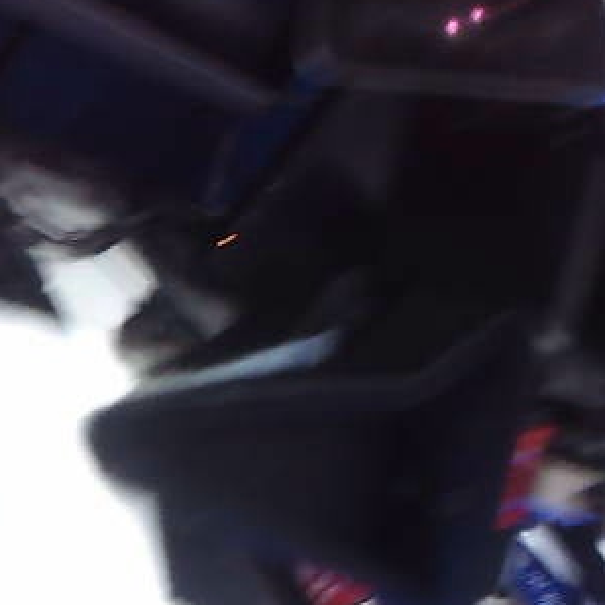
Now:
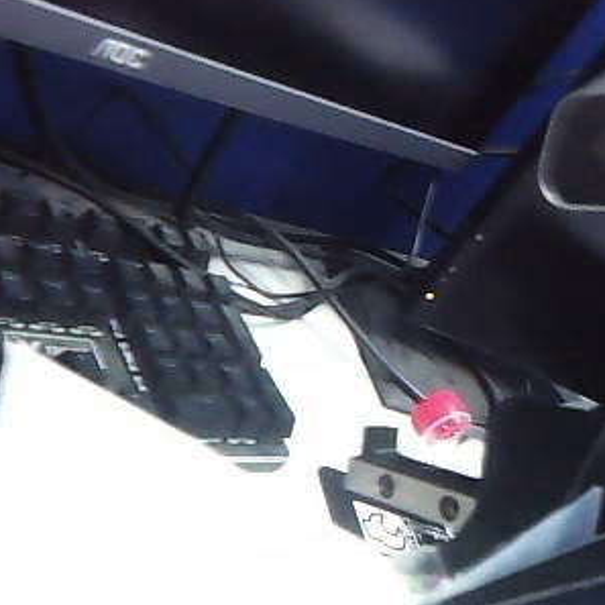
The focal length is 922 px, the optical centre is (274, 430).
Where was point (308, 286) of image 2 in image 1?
[104, 223]
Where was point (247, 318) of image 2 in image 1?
[38, 249]
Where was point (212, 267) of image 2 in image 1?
out of view
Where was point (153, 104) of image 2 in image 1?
out of view
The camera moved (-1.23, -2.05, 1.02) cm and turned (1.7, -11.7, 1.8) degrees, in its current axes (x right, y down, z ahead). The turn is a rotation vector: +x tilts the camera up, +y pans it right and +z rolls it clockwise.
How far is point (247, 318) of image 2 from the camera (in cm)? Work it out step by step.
Match in image 1: (38, 249)
Lens distortion: small
Corrected for the turn = (38, 249) rotated by (-1.7, 11.7, -1.8) degrees = (227, 287)
Parallax in y = 287 − 318 = -31 px
Pixels from centre = 287 − 430 = -143 px
Depth = (focal length × move down − pixels from centre × move ahead) / parallax = (922 × (-2.05) − (-143) × 1.02) / (-31) = (-1890.1 − (-145.86)) / (-31) = -1744.24 / (-31) = 56.3 cm
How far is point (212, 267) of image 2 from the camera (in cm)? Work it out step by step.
Match in image 1: out of view, so can't triangulate
Depth by eye ≈ 57.7 cm
